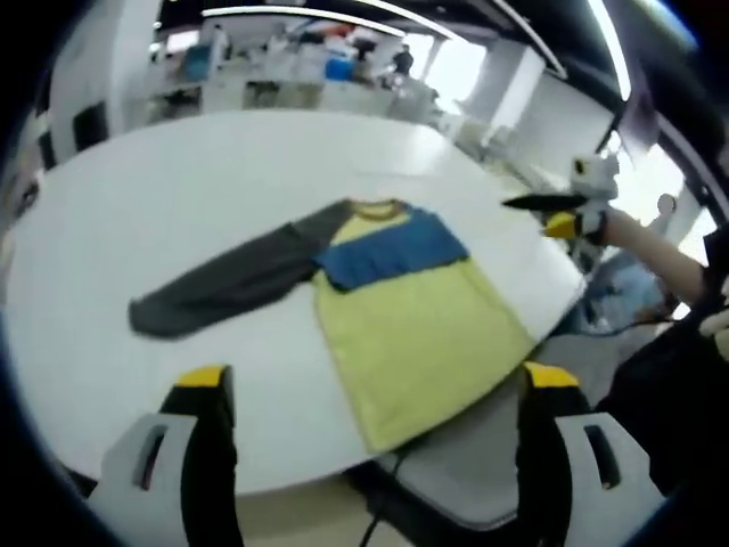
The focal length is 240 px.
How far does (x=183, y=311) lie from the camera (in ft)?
0.828

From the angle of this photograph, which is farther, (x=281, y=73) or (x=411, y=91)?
(x=411, y=91)

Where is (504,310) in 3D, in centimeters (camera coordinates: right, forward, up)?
(26.4, 43.7, -8.6)

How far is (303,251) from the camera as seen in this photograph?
0.387 metres

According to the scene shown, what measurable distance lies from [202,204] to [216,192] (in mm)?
49

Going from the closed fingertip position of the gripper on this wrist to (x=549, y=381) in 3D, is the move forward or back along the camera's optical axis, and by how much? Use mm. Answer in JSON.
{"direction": "back", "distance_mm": 48}

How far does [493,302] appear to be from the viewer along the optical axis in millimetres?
443

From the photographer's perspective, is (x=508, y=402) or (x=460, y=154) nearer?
(x=508, y=402)

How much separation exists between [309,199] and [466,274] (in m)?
0.360

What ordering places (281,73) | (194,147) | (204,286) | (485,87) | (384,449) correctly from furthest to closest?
(485,87) → (281,73) → (194,147) → (204,286) → (384,449)

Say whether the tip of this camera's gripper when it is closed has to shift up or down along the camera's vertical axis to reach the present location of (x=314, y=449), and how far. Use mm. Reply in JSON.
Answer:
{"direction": "down", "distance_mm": 153}

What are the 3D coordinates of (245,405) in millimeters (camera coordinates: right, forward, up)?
(-148, 218, -157)

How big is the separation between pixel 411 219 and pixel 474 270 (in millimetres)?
178

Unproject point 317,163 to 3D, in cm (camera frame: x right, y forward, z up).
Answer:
(-15.1, 59.3, 27.9)

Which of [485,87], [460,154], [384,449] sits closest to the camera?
[384,449]

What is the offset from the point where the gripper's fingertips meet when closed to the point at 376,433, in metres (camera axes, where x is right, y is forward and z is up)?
(0.006, 0.117, -0.147)

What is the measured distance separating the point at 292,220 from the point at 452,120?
2.997 metres

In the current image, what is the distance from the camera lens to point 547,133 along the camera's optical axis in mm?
3201

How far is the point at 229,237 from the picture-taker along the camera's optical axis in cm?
36.0

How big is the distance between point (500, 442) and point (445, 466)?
0.339ft

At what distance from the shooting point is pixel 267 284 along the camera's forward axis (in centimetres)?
32.7

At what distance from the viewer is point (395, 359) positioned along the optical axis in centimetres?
31.5

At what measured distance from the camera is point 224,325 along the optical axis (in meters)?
0.270

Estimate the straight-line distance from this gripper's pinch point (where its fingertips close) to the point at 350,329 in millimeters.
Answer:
205

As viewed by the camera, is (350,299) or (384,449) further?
(350,299)

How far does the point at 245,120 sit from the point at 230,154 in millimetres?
324

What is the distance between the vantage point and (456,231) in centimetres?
56.6
